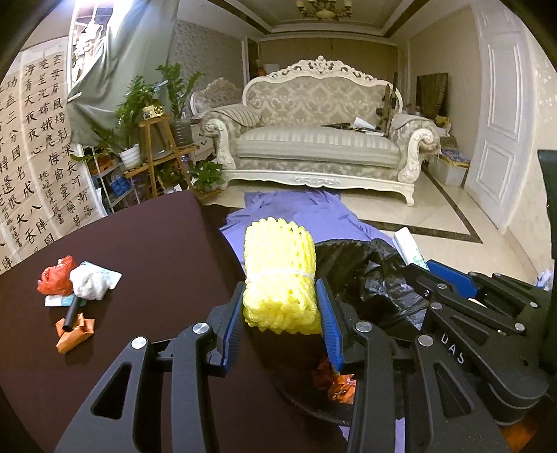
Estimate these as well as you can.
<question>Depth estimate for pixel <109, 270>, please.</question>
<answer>~0.202 m.</answer>
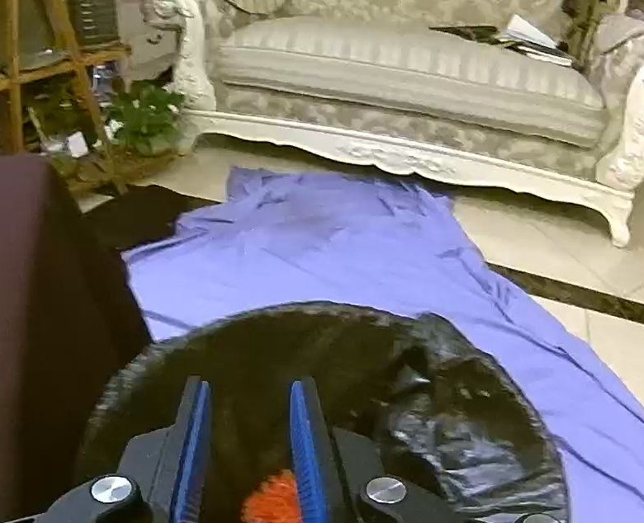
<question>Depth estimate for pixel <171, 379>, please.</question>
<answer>~0.303 m.</answer>
